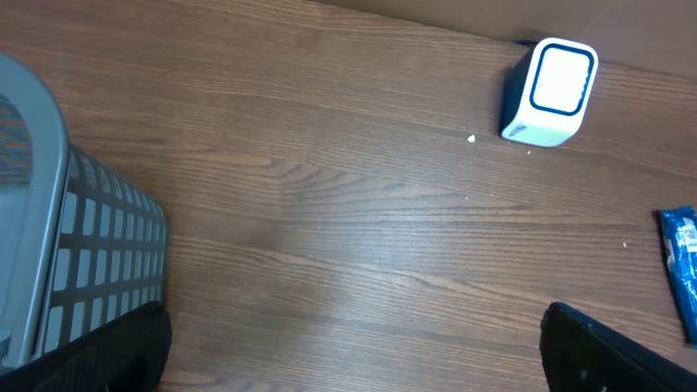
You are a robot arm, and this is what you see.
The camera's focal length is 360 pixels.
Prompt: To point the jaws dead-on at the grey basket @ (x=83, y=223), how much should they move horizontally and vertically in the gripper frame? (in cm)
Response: The alignment correction needed for the grey basket @ (x=83, y=223) in the tool frame is 18.3 cm left and 5.0 cm down.

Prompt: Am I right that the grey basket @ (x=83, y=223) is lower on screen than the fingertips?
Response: No.

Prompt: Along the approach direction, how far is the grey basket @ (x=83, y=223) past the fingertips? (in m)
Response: 0.137 m from the fingertips.

